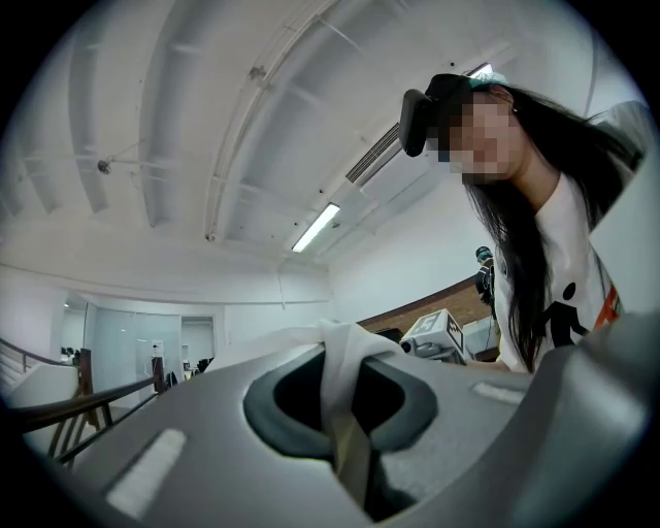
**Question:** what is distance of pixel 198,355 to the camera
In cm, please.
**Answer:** 374.7 centimetres.

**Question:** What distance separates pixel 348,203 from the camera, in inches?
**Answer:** 98.2 inches.

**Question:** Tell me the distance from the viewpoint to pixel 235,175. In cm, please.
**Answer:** 167.8 centimetres.

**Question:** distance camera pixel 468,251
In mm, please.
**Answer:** 1890 millimetres.

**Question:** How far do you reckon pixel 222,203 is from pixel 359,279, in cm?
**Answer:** 295.3 centimetres.

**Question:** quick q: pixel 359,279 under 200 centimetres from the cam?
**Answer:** No.

